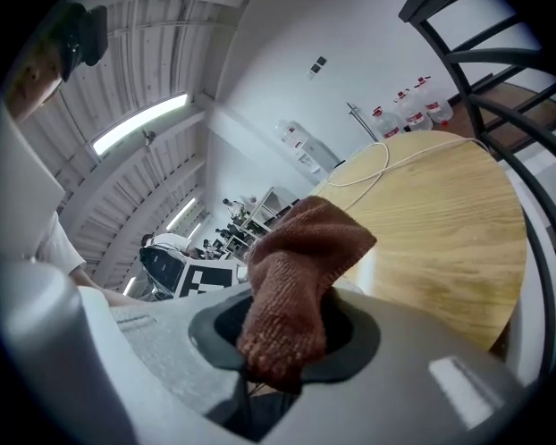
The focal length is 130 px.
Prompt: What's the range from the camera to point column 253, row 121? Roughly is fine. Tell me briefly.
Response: Maybe 2.1 m.

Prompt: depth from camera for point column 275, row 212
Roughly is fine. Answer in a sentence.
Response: That's 4.2 m.

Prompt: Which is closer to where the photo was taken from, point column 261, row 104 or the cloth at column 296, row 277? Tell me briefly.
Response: The cloth at column 296, row 277, it seems.

